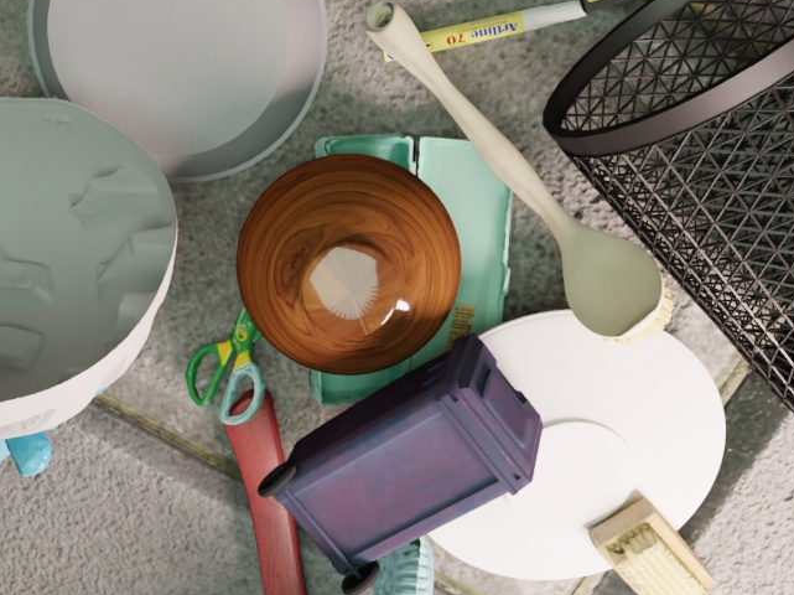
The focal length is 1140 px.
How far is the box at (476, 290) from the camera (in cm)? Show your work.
Endpoints: (355, 135), (355, 402)
True span ≈ 18.2 cm
Apparent span = 402 - 135 = 267 px
Distance = focal length · true span / apparent span = 1140 · 18.2 / 267 = 77.7 cm
